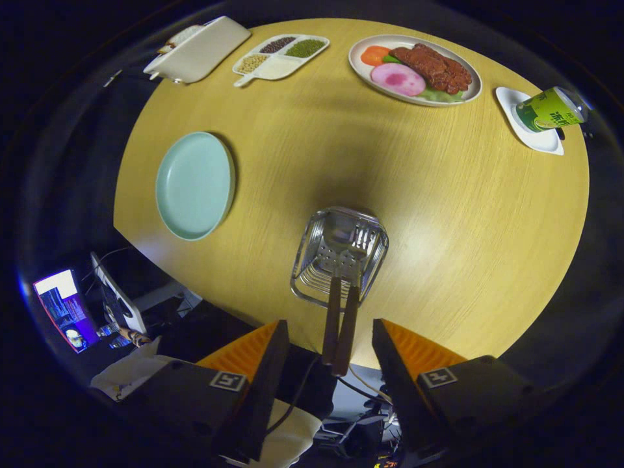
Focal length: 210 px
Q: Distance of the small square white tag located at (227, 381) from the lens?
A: 61 mm
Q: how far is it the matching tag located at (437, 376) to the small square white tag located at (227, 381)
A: 85 mm
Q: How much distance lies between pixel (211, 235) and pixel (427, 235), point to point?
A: 344 mm
